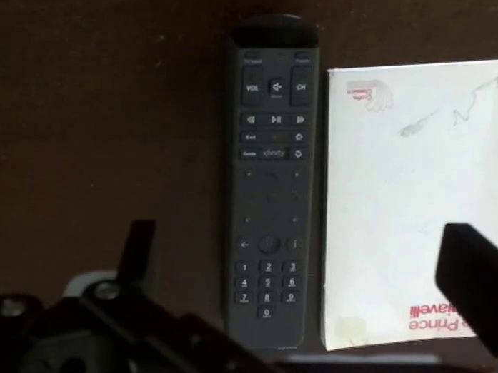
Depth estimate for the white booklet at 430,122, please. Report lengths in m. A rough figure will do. 0.31 m
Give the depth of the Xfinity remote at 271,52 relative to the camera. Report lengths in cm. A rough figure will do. 26 cm
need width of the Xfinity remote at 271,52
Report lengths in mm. 46 mm
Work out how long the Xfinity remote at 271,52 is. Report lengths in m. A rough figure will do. 0.20 m
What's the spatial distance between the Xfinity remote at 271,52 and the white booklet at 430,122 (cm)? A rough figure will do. 12 cm
